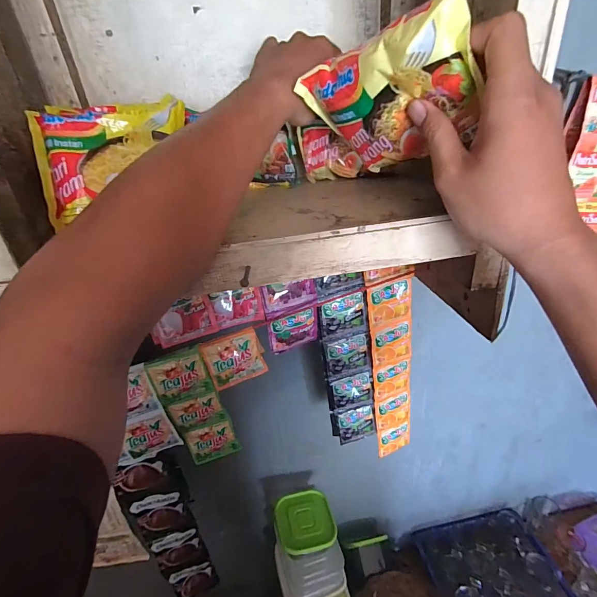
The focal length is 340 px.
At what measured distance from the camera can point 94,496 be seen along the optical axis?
0.158m

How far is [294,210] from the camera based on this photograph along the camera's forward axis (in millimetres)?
333

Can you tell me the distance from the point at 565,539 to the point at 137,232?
53.42 inches

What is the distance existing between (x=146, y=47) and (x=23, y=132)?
0.176 metres

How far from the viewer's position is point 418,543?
997mm

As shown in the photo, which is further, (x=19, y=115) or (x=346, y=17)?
(x=346, y=17)

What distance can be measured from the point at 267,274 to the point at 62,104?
0.320m

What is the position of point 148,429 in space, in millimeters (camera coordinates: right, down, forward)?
(-202, 178, 457)

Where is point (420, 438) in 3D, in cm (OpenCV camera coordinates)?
(30.8, 35.3, 84.7)

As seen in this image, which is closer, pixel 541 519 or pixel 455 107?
pixel 455 107

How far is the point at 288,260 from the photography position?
276 mm

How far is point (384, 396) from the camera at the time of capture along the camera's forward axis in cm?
59.8

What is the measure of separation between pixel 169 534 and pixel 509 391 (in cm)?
79.0

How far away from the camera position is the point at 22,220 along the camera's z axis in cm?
25.6

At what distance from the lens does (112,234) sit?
17.7 cm

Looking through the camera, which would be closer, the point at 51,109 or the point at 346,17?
the point at 51,109

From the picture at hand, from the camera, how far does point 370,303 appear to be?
505 mm

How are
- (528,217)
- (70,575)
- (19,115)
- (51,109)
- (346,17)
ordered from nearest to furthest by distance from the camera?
(70,575) < (528,217) < (19,115) < (51,109) < (346,17)

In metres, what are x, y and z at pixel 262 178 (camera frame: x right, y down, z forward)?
(-0.045, -0.149, 0.427)

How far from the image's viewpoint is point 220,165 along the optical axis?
229 mm

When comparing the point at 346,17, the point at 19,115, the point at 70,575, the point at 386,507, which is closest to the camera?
the point at 70,575

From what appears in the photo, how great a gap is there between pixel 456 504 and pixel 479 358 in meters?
0.516

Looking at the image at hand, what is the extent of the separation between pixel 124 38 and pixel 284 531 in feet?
2.772
